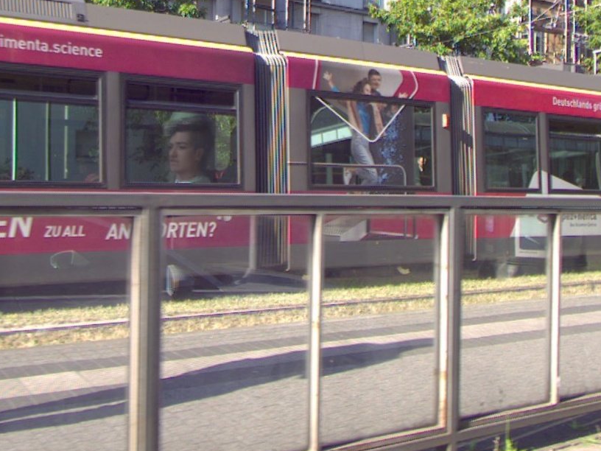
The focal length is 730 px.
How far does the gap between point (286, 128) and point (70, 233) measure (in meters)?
3.13

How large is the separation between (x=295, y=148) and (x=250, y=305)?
2.49m

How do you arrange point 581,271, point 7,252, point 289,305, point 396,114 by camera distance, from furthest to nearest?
point 581,271
point 396,114
point 289,305
point 7,252

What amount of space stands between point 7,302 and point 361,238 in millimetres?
4759

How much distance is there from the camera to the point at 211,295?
337 inches

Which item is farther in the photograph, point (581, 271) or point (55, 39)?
point (581, 271)

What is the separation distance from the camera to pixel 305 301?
313 inches

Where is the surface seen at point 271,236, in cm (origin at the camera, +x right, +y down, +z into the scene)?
(-38, 13, 912)

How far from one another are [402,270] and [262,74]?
13.5ft

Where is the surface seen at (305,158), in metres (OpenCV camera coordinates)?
(0.04, -0.84, 9.53)

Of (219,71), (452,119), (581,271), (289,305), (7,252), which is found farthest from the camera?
(581,271)

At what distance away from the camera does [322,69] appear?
9.63 metres

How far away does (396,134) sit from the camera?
10.4m

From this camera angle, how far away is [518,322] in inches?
208

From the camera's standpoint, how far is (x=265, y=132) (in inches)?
360

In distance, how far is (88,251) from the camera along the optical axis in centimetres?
770

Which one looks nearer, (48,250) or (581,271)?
(48,250)

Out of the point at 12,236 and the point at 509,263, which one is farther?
the point at 509,263

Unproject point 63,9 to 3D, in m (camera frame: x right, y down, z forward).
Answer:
(-2.62, -2.30, 7.67)

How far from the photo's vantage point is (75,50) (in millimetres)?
7619

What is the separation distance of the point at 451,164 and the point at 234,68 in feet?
12.8

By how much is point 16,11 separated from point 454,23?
26.5 metres

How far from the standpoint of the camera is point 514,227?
39.3 ft
